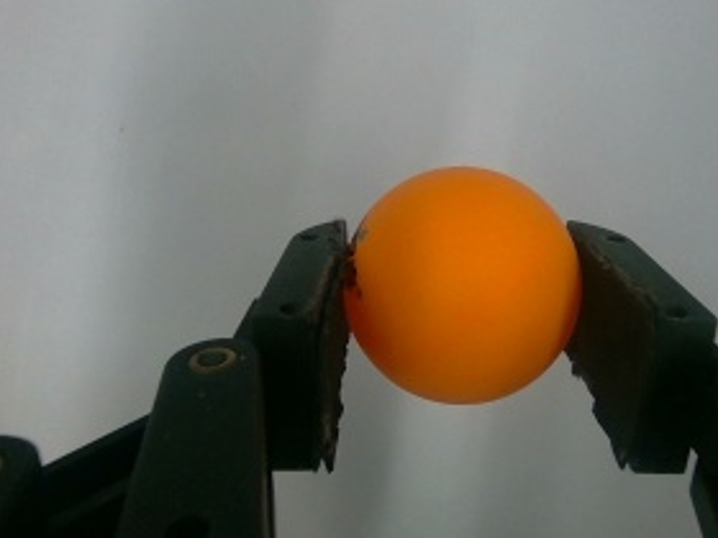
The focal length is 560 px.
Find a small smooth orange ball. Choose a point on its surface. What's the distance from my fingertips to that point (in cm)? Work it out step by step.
Where the fingertips would meet: at (455, 267), depth ≈ 11.4 cm
Small smooth orange ball: at (462, 293), depth ≈ 7.1 cm
Forward = object depth - fingertip depth = 7.1 - 11.4 = -4.3 cm
Right of the fingertips ≈ -0.3 cm
Down from the fingertips ≈ 0.0 cm
Total distance = sqrt(forward^2 + right^2 + down^2) = sqrt((-4.3)^2 + (-0.3)^2 + 0.0^2) = 4.3 cm
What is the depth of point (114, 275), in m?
0.21
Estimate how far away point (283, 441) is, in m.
0.07
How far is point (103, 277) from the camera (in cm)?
20.9
